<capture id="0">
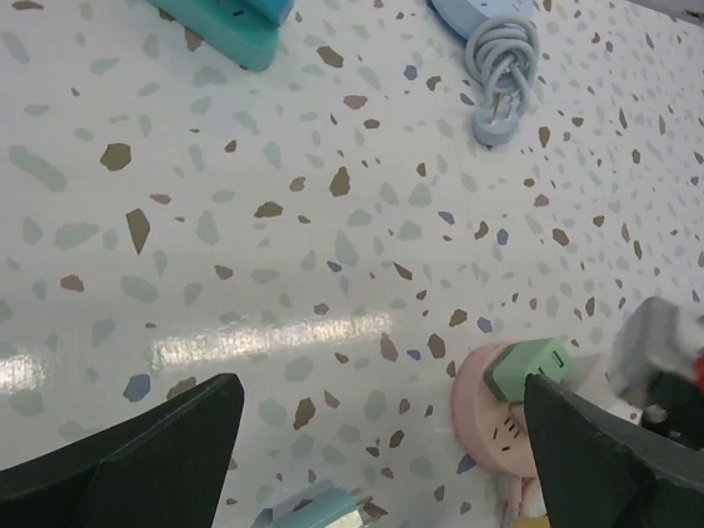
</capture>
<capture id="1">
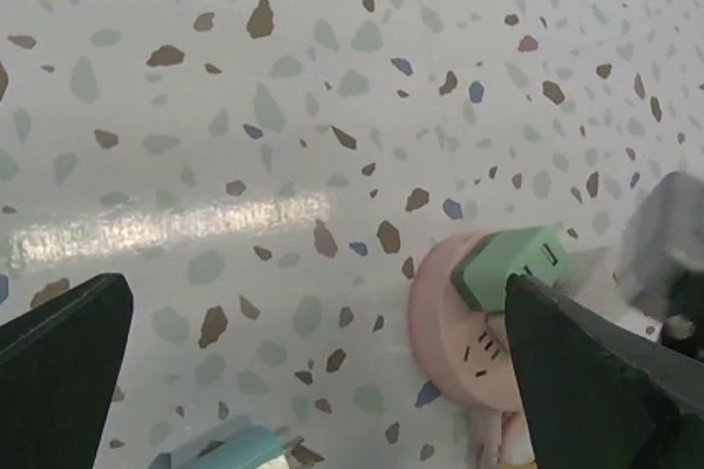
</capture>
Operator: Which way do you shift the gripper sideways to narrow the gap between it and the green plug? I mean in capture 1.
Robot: right
